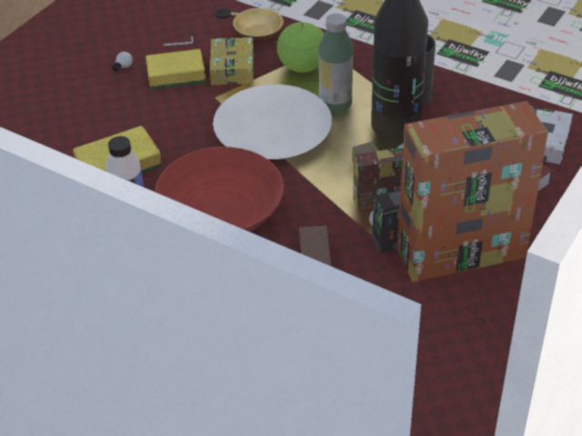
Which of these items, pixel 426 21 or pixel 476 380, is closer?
pixel 476 380

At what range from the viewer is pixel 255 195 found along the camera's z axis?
1548 millimetres

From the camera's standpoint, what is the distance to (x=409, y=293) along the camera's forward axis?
1.421 meters

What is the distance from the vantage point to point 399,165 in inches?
58.63

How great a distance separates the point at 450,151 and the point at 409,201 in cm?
10.8

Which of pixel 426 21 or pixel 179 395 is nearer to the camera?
pixel 179 395

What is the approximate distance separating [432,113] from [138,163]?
1.552ft

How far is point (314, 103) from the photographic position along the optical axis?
5.549ft

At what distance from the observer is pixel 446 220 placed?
1371 millimetres

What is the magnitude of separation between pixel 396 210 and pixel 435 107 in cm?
32.5

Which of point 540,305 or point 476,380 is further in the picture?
point 476,380

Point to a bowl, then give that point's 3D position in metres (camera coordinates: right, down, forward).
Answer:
(225, 184), at (-0.094, -0.047, 1.568)

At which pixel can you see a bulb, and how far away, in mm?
[123,61], 1772 mm

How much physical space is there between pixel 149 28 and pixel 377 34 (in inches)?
19.58

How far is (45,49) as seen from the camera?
1835 millimetres

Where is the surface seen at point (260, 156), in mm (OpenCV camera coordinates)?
(-43, -86, 1548)

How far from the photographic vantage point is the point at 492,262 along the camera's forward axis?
144.9 cm

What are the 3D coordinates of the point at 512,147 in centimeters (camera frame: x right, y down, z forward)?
(26.5, -8.4, 131.3)

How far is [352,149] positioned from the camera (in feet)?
5.235
